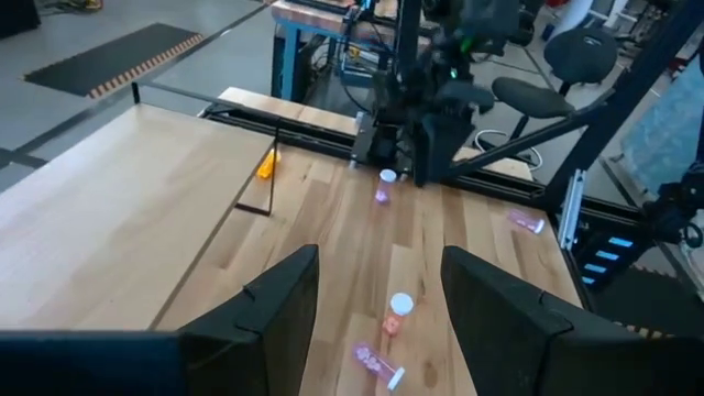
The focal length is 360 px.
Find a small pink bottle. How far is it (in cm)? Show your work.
Location: (531, 223)
Edge pixels: (509, 215), (542, 228)
Size in pixels = sqrt((542 - 509)^2 + (228 - 215)^2) = 35 px
True size ≈ 6.8 cm
Depth = focal length * true size / size in pixels = 360 * 6.8 / 35 = 69.9 cm
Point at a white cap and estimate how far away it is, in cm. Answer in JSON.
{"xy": [402, 301], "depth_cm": 43.6}
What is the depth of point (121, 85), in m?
2.39
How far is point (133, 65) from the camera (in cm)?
261.4
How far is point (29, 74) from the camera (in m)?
2.28
